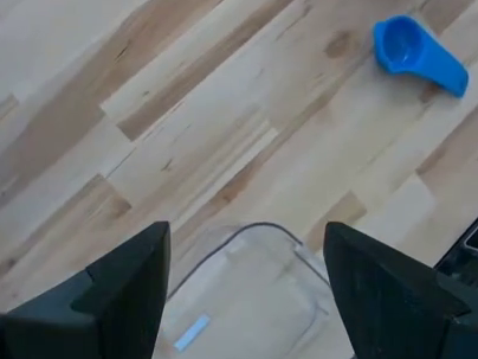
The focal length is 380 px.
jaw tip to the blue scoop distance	369 mm
